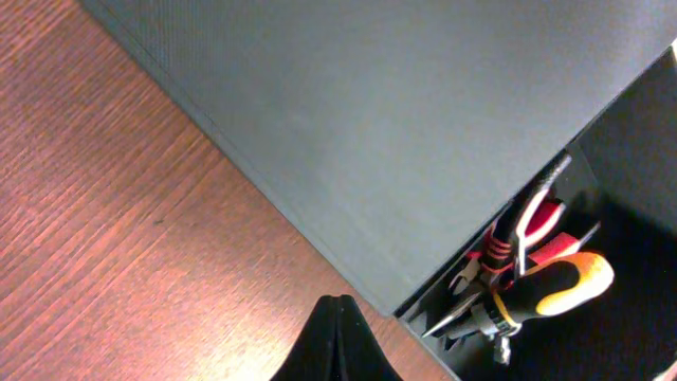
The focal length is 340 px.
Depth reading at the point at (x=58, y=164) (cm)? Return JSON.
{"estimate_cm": 17.4}

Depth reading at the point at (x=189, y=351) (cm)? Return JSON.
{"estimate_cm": 21.0}

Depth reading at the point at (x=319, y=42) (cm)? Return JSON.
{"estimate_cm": 16.2}

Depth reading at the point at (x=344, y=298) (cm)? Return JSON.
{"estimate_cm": 8.9}

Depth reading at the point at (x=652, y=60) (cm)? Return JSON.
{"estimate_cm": 15.2}

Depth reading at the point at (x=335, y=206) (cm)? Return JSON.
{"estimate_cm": 15.2}

